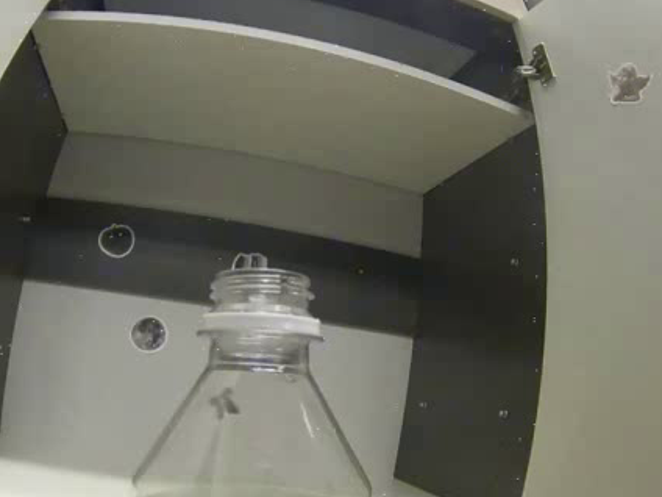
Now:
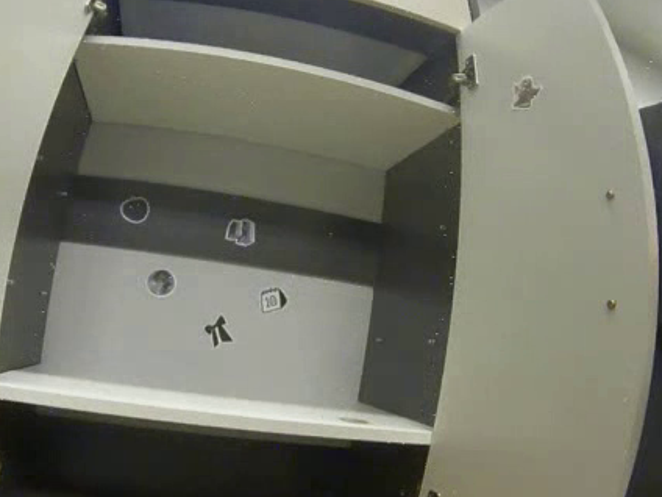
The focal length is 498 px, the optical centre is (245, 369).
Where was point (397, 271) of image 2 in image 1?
[441, 318]
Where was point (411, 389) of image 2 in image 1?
[475, 474]
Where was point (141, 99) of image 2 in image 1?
[126, 98]
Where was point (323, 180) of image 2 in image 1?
[351, 204]
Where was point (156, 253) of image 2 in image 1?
[143, 296]
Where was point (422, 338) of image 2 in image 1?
[491, 408]
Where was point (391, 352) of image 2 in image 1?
[439, 421]
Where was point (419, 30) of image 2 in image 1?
[469, 17]
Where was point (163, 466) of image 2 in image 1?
out of view
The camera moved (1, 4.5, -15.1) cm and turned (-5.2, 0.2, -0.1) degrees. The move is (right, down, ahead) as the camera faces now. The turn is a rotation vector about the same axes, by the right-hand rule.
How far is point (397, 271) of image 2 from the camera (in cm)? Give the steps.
Same point in image 1: (441, 318)
Lens distortion: too large to triangulate
Depth: about 65.6 cm
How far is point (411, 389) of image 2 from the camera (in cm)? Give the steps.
Same point in image 1: (475, 474)
Lens distortion: too large to triangulate
Depth: about 57.9 cm
